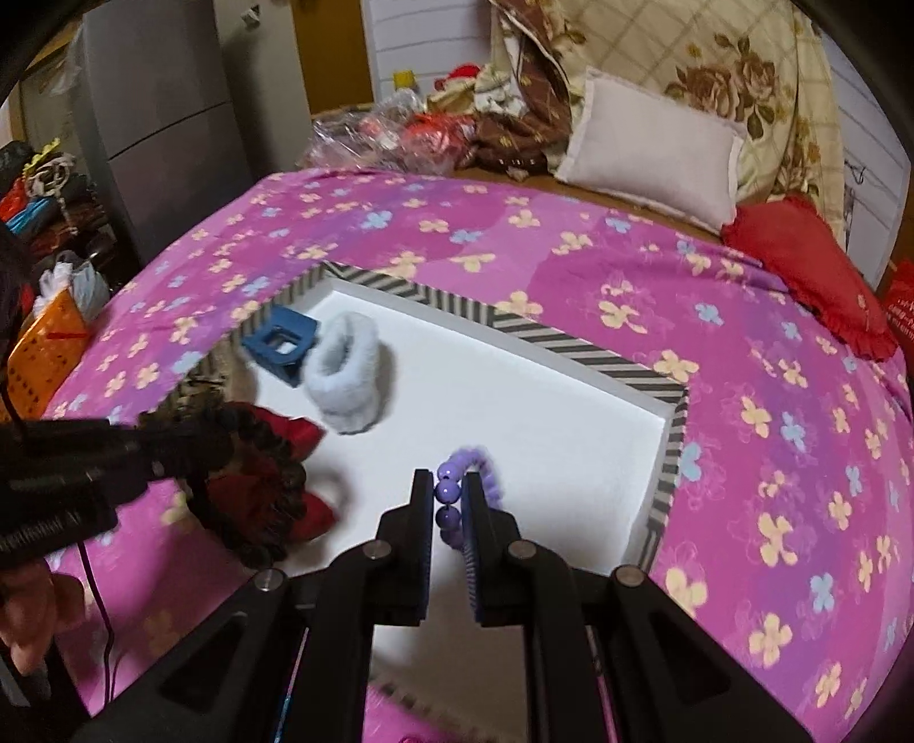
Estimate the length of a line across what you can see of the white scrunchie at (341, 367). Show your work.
Physical size ≈ 4.5 cm
Edges: (303, 373), (377, 372)
Apparent size = sqrt((377 - 303)^2 + (373 - 372)^2) = 74 px
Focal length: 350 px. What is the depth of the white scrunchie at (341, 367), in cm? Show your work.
Depth = focal length * physical size / apparent size = 350 * 4.5 / 74 = 21.3 cm
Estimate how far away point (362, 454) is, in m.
0.217
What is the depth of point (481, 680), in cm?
12.8
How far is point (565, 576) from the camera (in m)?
0.067
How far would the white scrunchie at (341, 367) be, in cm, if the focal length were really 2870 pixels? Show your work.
Depth = focal length * physical size / apparent size = 2870 * 4.5 / 74 = 174.5 cm
